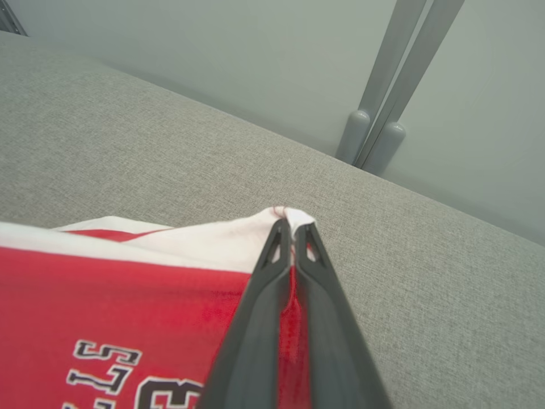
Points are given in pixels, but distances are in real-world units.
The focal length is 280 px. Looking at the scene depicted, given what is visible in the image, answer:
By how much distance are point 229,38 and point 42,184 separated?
1.378 feet

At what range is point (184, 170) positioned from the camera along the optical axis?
0.243 metres

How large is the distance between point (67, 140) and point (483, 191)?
634 millimetres

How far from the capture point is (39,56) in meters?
0.328

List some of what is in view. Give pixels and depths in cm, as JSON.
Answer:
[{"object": "garment", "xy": [61, 300], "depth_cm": 14.2}]

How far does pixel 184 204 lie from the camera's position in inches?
8.76

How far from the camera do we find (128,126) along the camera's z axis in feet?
0.879

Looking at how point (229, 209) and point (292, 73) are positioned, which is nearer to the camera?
point (229, 209)

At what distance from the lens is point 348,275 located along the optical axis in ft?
0.661

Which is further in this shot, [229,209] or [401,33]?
[401,33]

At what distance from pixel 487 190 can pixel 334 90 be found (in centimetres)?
34.3

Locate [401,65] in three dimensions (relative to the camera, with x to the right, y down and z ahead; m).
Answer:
(0.195, -0.211, 0.415)

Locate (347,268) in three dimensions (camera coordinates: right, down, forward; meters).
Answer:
(0.055, 0.047, 0.205)

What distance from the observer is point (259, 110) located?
616 millimetres

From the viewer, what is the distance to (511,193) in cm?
48.5

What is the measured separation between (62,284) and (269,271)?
0.128 meters

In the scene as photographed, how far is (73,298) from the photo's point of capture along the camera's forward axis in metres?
0.143

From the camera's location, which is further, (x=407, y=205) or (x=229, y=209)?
(x=407, y=205)
